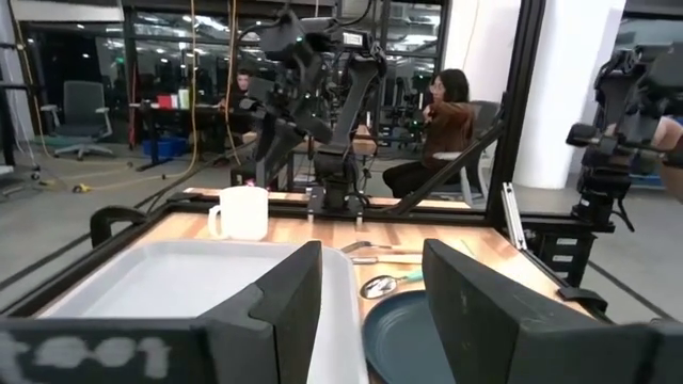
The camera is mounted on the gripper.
Is the target, the dark teal plate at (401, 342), left or right of where the fingers are? Tell me briefly. -> Right.
Looking through the wrist camera, do I go up or down to face the dark teal plate head-on? Tell me briefly. -> Down, in the camera frame.
Forward distance along the gripper's pointing direction, fingertips to the dark teal plate? Tell me briefly. -> Roughly 21.6 cm.
